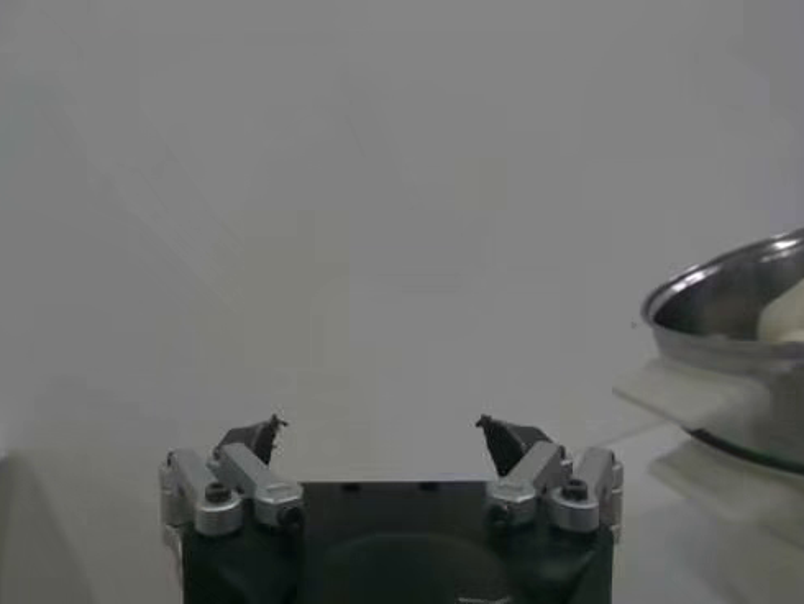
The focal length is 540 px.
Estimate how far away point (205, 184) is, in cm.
61.7
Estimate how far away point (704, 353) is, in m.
0.31
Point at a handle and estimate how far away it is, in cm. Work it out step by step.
Pixel: (689, 394)
Edge pixels: (624, 382), (752, 411)
Span in pixels = √((752 - 624)² + (411 - 382)²) = 131 px
Physical span ≈ 7.5 cm
Depth = focal length · physical span / span in pixels = 540 · 7.5 / 131 = 30.9 cm
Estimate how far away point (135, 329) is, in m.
0.64
